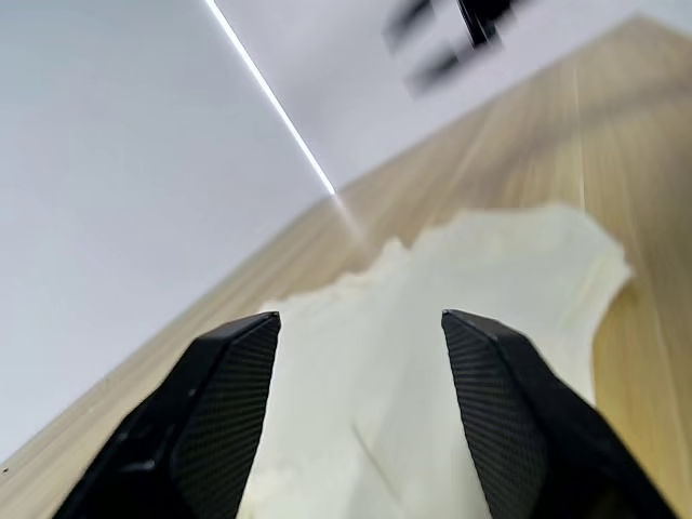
Prompt: Is pixel 48,428 at less than 32 cm from the camera?
[A] Yes
[B] No
Response: B

Prompt: Let me know whether pixel 146,335 is farther from the camera than 100 cm.
[A] No
[B] Yes
Response: A

Prompt: Which is at less depth: pixel 444,483 or pixel 128,384?
[A] pixel 444,483
[B] pixel 128,384
Response: A

Prompt: Range to pixel 268,115?
[A] 88.5 cm
[B] 57.3 cm
[C] 211.7 cm
[D] 136.9 cm
Response: A

Prompt: Range to pixel 36,374?
[A] 51.4 cm
[B] 77.6 cm
Response: A

Prompt: I'd like the distance from the camera to pixel 63,354.
[A] 117.4 cm
[B] 54.4 cm
[C] 79.9 cm
Response: B

Prompt: Checking: how far is pixel 63,354 from pixel 444,483?
[A] 103.0 cm
[B] 65.2 cm
[C] 41.3 cm
[D] 162.6 cm
Response: B

